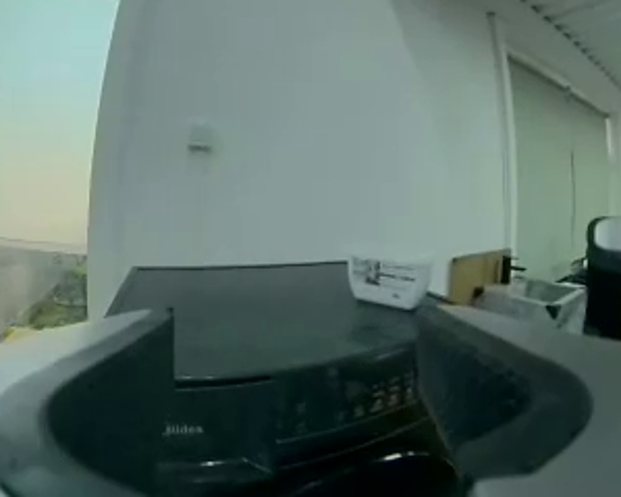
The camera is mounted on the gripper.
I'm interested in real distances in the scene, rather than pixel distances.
Going straight from pixel (337, 44) to pixel (318, 427) covers 135.5 centimetres.
Of pixel (414, 188) and pixel (138, 190), the one nearer the lens is pixel (138, 190).
Of pixel (140, 192) and pixel (318, 427), the shallower in depth is pixel (318, 427).
From where the picture was taken, pixel (565, 165) is about 253.2 centimetres away.
